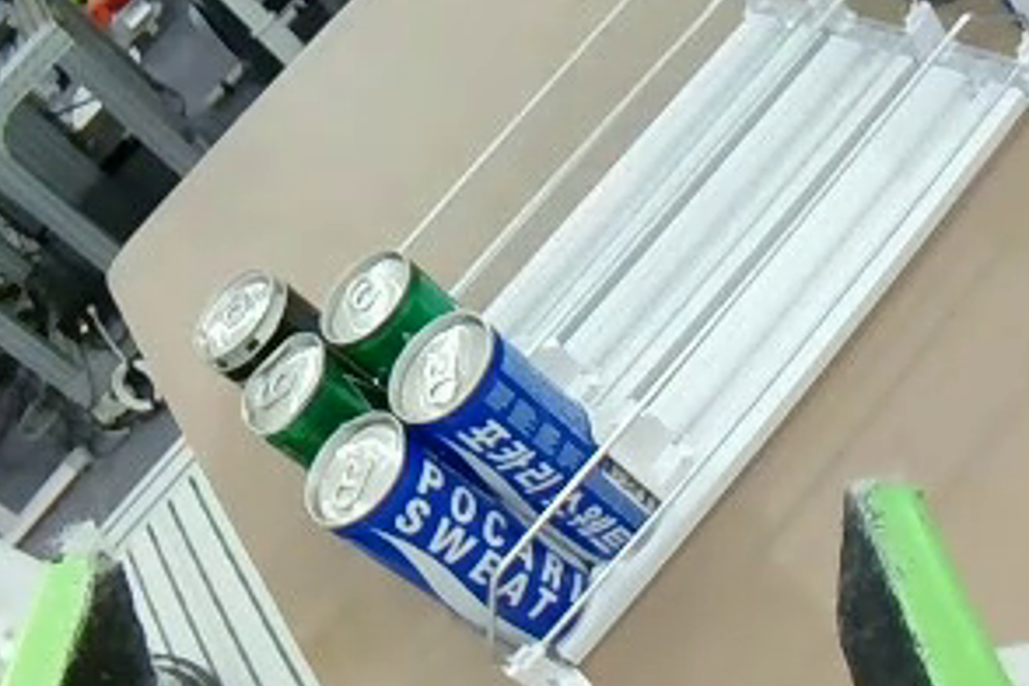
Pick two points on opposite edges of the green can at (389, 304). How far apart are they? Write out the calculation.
True size ≈ 5.3 cm
Edges: (341, 359), (421, 270)
Apparent size = √((421 - 341)² + (359 - 270)²) = 120 px
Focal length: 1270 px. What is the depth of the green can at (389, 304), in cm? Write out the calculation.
Depth = focal length · true size / apparent size = 1270 · 5.3 / 120 = 56.1 cm
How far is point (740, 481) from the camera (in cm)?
56.5
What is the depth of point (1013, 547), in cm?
46.7
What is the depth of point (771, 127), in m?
0.70
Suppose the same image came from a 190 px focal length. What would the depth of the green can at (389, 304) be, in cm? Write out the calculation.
Depth = focal length · true size / apparent size = 190 · 5.3 / 120 = 8.4 cm
